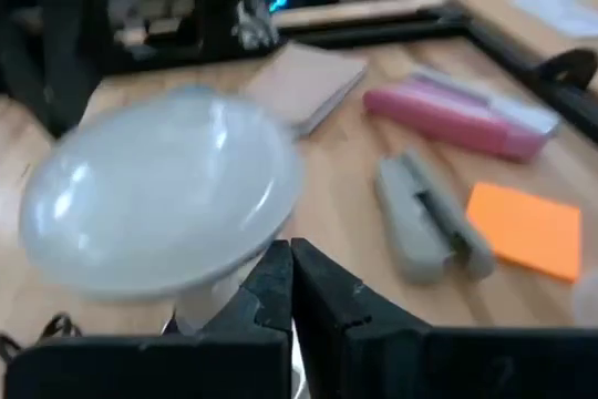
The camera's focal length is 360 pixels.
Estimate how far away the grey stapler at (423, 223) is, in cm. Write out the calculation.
True span ~ 5.5 cm
Edges: (390, 240), (458, 206)
Span in the image = sqrt((458 - 390)**2 + (240 - 206)**2) = 76 px
Distance from the camera = focal length * true span / span in the image = 360 * 5.5 / 76 = 26.1 cm
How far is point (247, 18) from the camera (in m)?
0.521
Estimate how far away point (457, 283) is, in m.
0.257
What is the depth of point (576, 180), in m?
0.315
